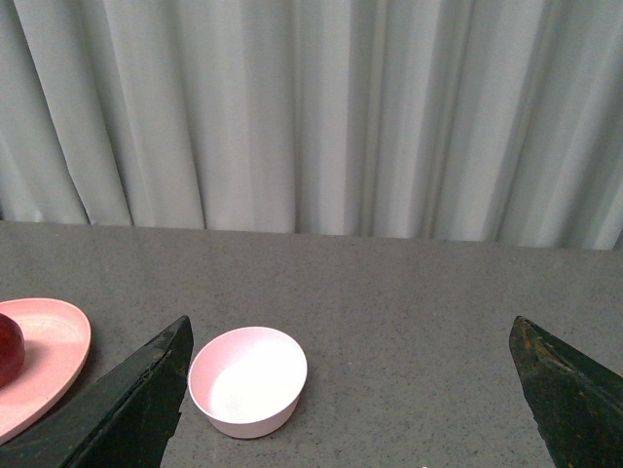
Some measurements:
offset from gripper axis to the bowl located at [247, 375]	left 83mm and down 292mm
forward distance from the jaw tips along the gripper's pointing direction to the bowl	232mm
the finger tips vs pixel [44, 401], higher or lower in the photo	higher
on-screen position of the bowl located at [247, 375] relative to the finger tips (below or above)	below
